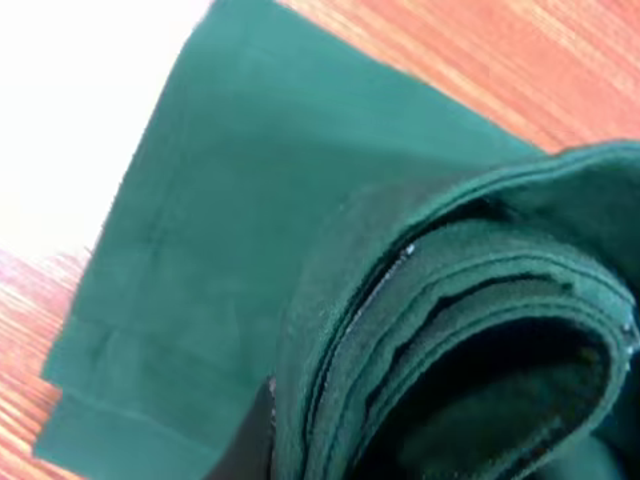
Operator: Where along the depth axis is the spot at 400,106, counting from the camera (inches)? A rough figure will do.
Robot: roughly 9 in
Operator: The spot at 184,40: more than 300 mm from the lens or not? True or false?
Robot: false
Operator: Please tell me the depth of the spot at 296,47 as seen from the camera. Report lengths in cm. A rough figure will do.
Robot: roughly 23 cm
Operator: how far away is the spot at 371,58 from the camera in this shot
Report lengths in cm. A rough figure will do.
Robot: roughly 24 cm
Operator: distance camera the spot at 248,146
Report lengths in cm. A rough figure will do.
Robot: roughly 22 cm
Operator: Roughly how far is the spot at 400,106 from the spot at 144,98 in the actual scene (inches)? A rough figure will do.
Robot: roughly 5 in
